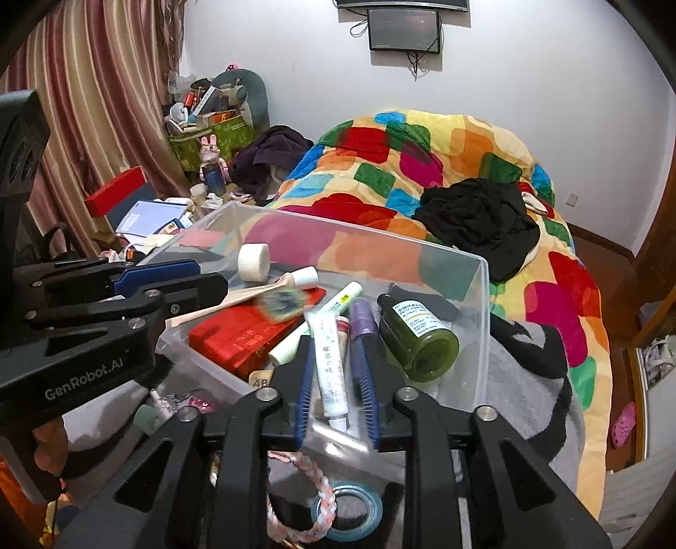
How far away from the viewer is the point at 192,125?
134.9 cm

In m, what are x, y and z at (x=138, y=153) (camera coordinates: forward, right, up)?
(1.232, -1.300, 0.851)

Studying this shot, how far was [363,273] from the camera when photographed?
23.7 cm

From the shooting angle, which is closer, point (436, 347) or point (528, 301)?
point (436, 347)

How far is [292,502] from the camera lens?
11.3 centimetres

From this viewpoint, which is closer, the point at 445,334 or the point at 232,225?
the point at 445,334

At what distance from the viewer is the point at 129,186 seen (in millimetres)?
786

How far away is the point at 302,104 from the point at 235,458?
73.00 inches

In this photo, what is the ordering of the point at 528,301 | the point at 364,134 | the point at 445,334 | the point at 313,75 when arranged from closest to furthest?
the point at 445,334 < the point at 528,301 < the point at 364,134 < the point at 313,75

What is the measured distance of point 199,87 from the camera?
4.373 ft

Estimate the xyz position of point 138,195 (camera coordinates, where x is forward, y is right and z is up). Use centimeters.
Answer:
(83.7, -82.1, 35.7)

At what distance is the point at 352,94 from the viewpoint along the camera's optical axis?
4.313 ft

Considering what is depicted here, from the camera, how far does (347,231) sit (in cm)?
21.6

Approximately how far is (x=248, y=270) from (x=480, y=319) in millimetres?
203

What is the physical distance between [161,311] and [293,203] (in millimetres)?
460

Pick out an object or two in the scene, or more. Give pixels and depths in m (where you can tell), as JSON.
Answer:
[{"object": "white tape roll", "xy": [253, 262], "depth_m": 0.243}, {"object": "red box", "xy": [237, 334], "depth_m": 0.185}, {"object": "green bottle", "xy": [416, 338], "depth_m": 0.151}, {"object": "clear plastic bin", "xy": [477, 338]}, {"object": "white tube", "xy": [332, 371]}, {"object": "braided bracelet", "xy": [313, 498]}]

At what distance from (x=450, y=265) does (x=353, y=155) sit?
58.5cm

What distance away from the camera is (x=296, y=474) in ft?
0.424
